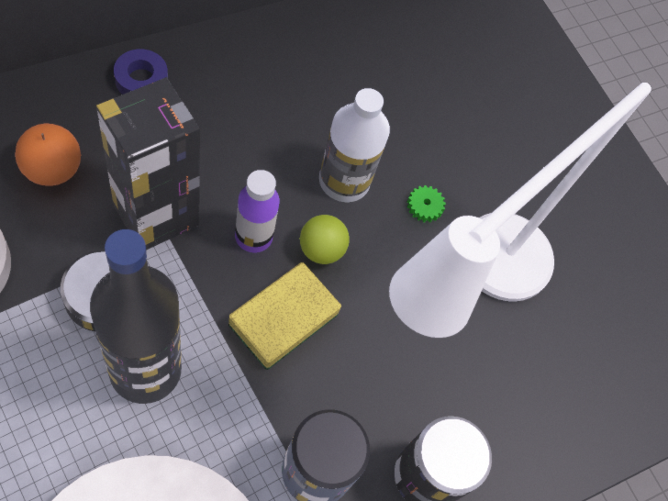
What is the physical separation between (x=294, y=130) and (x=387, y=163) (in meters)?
0.125

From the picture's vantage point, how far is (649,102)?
6.848 feet

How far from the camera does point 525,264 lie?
102.1 centimetres

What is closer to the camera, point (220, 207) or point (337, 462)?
point (337, 462)

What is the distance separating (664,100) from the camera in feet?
6.880

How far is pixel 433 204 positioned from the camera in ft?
3.435

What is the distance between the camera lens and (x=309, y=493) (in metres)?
0.822

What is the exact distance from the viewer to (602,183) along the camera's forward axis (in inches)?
43.72

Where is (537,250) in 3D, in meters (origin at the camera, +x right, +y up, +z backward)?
(0.245, 0.001, -1.032)

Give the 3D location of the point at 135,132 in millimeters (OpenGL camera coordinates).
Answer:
(-186, 110, -804)

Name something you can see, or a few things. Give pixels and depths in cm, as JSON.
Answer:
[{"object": "box", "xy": [152, 161], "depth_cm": 81.8}, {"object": "bottle", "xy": [257, 212], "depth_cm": 91.3}]

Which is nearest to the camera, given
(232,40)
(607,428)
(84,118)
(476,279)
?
(476,279)

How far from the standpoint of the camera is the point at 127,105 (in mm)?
816

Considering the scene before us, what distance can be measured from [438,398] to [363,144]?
293mm

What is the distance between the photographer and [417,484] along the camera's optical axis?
32.81 inches

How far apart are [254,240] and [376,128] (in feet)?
0.609

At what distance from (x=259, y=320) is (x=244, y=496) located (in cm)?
18.6
